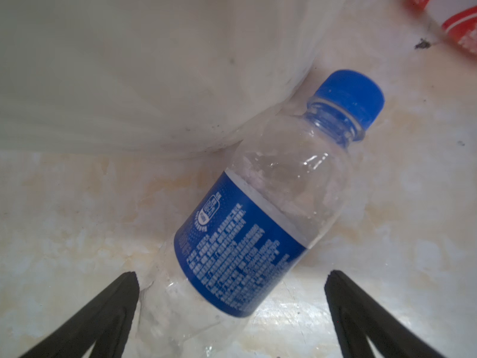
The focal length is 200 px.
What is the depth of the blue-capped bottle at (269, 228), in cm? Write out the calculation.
Real size ≈ 4.9 cm
Endpoints: (213, 186), (303, 254)
Apparent size = √((303 - 213)² + (254 - 186)²) = 113 px
Distance from the camera = focal length × real size / apparent size = 200 × 4.9 / 113 = 8.7 cm
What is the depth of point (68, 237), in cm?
17.0
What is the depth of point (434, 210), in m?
0.117
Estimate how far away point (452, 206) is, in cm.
11.6
